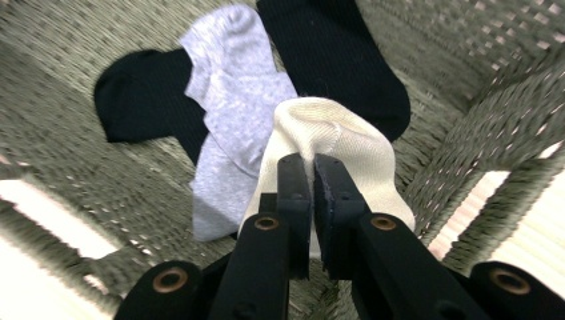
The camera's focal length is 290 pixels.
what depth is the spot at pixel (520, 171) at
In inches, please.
5
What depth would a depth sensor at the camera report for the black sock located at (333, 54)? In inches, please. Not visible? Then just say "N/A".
9
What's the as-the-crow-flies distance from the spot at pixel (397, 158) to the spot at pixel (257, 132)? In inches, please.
5
